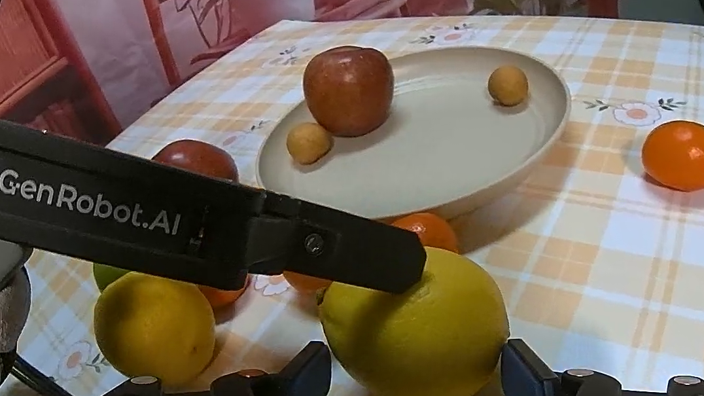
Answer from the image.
When painting this scene from back to front, would the lemon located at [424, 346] be painted before the red apple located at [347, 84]?

no

If the only one of the lemon and the red apple left unmoved is the one nearest the lens, is the lemon left unmoved?

yes

